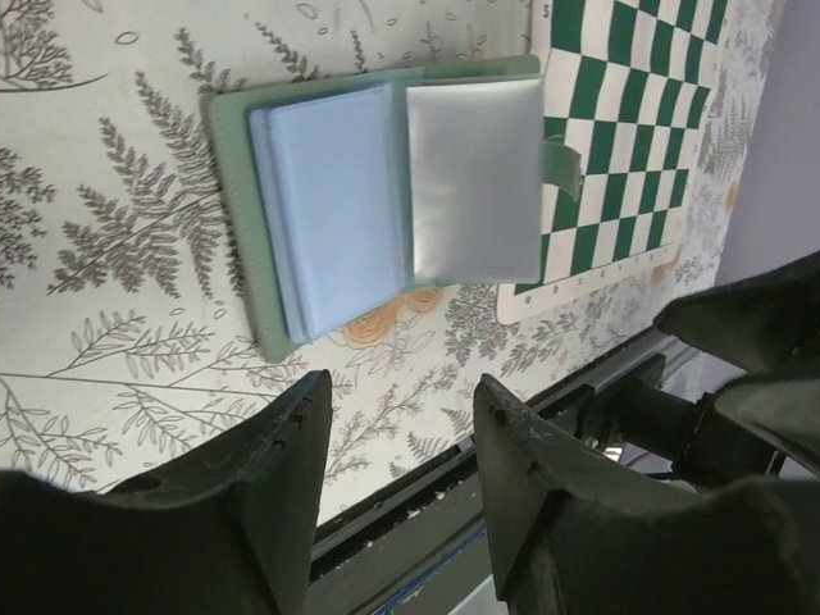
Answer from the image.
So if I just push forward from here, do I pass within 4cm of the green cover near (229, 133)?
Nope.
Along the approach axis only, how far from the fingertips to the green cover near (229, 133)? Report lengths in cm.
8.6cm.
